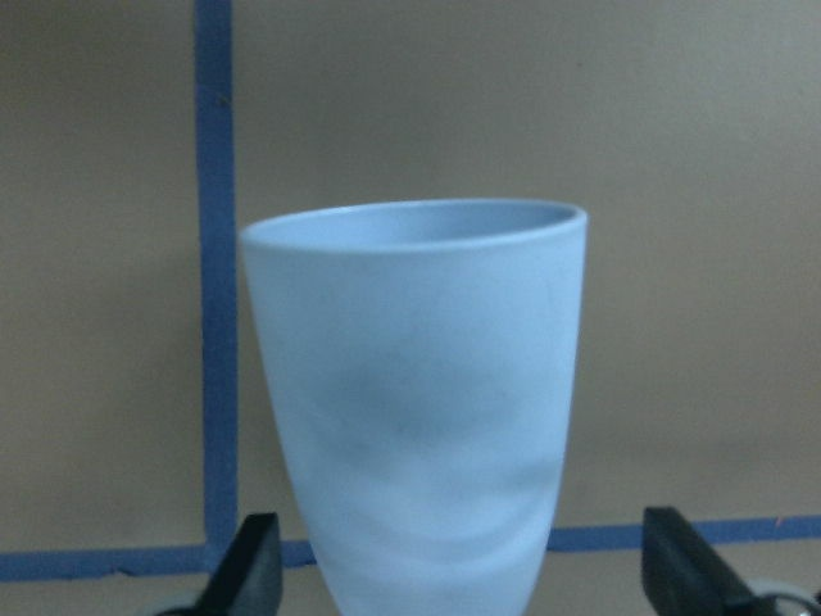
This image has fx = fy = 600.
the cup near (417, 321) separation from fingertips - 0.07 m.
